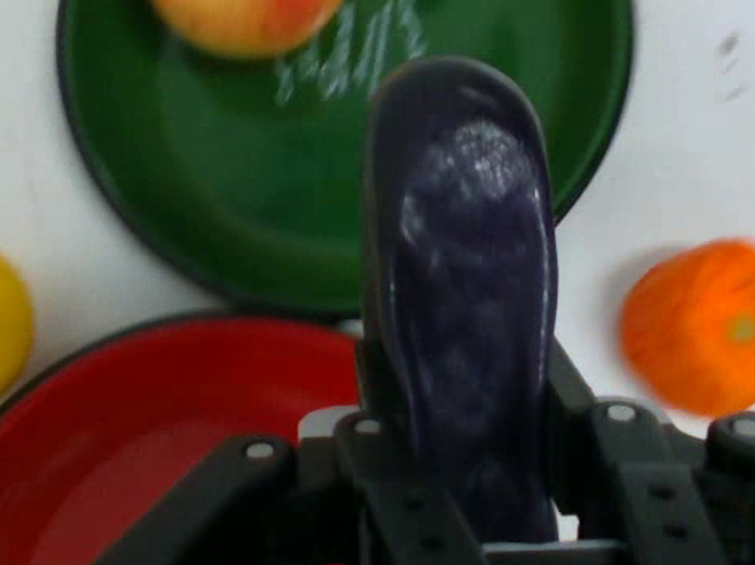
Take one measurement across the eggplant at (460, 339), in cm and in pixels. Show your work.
True size ≈ 8.0 cm
Edge pixels: (460, 58), (460, 498)
Size in pixels = 498 - 58 = 440 px
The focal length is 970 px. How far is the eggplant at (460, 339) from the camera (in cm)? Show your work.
Depth = focal length × true size / size in pixels = 970 × 8.0 / 440 = 17.6 cm
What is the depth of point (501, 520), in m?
0.17
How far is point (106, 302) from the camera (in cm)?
39.1
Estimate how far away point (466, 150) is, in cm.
17.1
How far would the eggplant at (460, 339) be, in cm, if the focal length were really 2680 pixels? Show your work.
Depth = focal length × true size / size in pixels = 2680 × 8.0 / 440 = 48.7 cm
